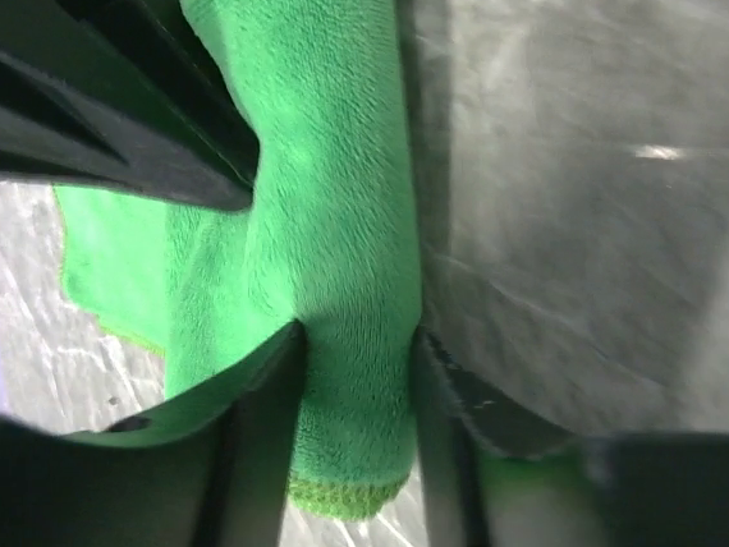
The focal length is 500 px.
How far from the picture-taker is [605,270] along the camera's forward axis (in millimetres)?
114

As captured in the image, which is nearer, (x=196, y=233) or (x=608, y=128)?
(x=608, y=128)

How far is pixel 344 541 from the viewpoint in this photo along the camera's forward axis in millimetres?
199

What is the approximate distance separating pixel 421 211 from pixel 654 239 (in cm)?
6.1

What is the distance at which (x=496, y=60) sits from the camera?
122 mm

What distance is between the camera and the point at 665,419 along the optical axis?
112 mm

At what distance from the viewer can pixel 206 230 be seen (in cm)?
17.5

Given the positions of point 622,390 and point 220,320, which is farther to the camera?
point 220,320

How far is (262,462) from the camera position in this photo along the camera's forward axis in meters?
0.097

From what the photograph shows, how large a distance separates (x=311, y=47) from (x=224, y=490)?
0.338 feet

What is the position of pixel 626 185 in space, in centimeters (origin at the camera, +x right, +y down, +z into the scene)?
(5.8, -1.9, 10.8)

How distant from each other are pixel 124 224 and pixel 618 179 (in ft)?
0.737

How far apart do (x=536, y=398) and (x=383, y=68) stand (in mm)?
96

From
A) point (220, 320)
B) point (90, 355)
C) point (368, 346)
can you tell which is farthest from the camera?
point (90, 355)

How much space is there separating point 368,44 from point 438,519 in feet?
0.358

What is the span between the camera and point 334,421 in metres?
0.137

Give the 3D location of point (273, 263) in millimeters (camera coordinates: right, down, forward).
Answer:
(-25, -3, 139)

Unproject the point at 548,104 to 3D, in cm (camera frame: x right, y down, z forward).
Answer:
(4.3, -4.0, 11.6)

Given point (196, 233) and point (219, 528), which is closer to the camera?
point (219, 528)

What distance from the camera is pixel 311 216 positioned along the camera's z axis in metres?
0.132

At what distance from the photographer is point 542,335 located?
0.127 metres

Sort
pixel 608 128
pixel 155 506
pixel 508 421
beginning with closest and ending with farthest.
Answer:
1. pixel 155 506
2. pixel 508 421
3. pixel 608 128

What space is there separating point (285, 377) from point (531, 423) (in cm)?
5.9
